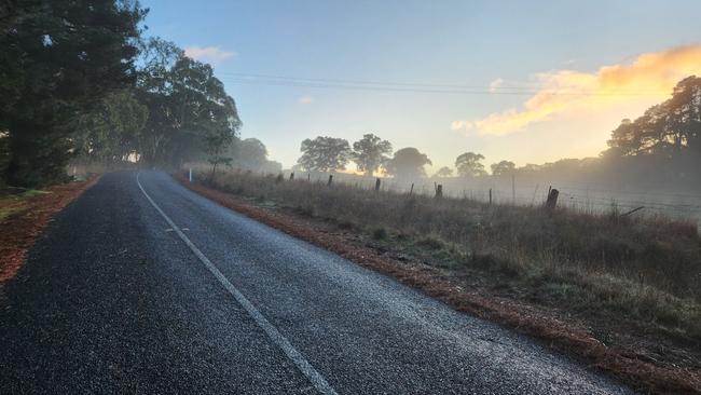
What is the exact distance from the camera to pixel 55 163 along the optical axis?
15.6 metres

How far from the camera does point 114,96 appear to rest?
3134 cm

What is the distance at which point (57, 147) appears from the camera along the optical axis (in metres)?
15.1

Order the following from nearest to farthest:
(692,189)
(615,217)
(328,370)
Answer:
(328,370) < (615,217) < (692,189)

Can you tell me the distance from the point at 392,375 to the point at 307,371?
0.75 metres

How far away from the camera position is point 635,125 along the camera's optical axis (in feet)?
188

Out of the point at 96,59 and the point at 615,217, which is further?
the point at 96,59

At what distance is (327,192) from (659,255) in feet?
45.6

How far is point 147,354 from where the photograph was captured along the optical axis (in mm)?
3027

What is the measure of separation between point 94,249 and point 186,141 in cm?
6276

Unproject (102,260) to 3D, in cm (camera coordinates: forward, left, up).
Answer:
(575, 425, -108)

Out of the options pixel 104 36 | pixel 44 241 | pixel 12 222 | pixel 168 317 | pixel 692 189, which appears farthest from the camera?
pixel 692 189

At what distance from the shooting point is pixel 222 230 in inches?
358

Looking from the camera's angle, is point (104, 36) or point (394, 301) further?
point (104, 36)

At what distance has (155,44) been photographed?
5178 cm

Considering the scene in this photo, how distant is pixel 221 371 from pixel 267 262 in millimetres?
3573

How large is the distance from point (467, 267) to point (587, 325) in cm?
289

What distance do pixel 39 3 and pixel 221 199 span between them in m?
10.0

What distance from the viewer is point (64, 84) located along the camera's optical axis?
15.9 metres

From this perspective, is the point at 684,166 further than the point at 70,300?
Yes

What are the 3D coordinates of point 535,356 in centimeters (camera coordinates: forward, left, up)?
(361, -200, -172)

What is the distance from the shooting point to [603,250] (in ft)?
29.7

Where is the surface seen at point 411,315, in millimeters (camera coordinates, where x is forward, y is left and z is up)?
(4477, -815, -1579)
